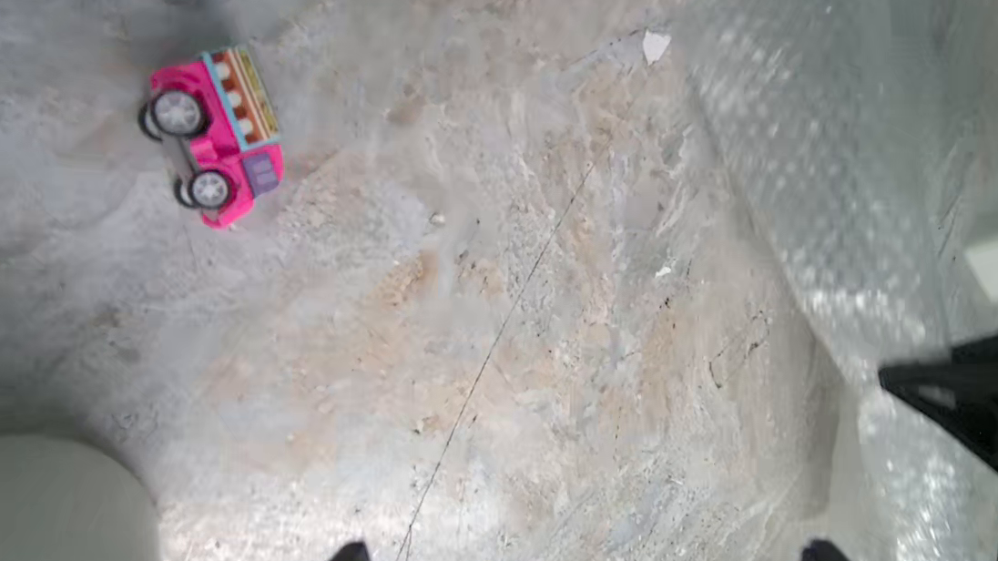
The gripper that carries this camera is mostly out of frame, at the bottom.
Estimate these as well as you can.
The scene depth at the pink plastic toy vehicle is 18.3 centimeters.
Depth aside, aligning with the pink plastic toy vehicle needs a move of 11.4 centimeters left and 2.9 centimeters up.
